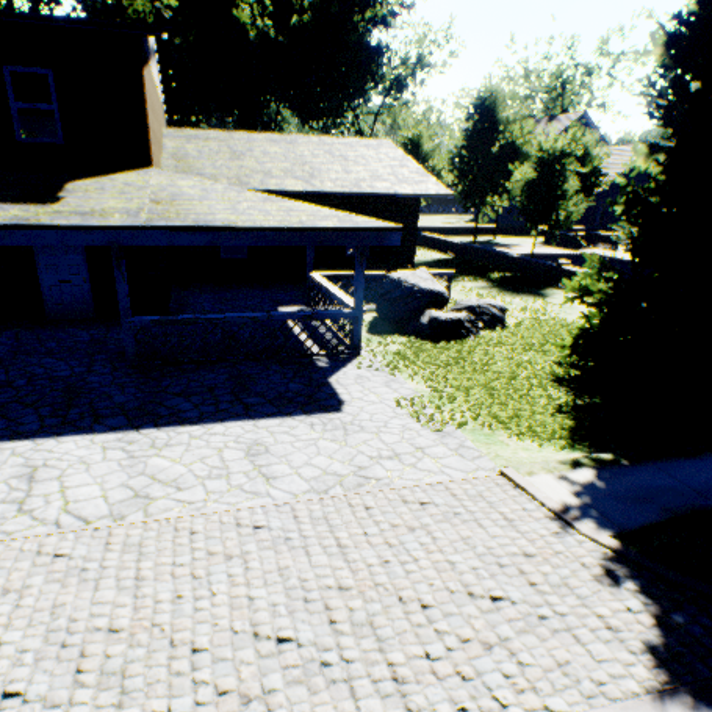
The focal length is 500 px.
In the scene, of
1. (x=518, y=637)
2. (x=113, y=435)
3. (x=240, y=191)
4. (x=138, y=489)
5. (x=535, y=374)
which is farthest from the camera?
(x=240, y=191)

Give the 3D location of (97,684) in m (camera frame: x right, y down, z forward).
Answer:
(-2.03, 2.59, 3.67)

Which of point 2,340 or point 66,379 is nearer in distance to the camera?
point 66,379

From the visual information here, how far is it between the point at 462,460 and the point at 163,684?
4.98m

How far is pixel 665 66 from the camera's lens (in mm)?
10449

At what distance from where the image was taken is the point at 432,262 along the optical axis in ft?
90.2

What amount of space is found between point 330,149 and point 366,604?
21631 millimetres

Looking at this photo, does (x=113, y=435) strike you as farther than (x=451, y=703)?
Yes

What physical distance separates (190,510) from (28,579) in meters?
1.78

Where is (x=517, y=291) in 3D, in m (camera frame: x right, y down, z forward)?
(6.35, -2.48, 20.41)

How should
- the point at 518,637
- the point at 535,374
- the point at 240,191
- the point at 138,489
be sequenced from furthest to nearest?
the point at 240,191 > the point at 535,374 > the point at 138,489 > the point at 518,637

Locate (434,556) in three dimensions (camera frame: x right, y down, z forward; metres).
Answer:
(0.85, 2.19, 5.36)

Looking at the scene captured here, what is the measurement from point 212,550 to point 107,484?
2.10 m

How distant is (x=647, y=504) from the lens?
21.2 feet

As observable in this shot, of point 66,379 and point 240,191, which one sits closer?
point 66,379

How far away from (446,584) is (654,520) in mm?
2989

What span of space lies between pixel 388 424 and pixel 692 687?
520 centimetres

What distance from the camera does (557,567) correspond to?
5.32m

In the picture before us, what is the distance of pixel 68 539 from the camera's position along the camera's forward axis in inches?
210

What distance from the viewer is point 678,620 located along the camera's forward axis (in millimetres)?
4735

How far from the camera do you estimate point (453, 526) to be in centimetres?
590

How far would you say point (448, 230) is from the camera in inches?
1631

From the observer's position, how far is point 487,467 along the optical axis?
289 inches
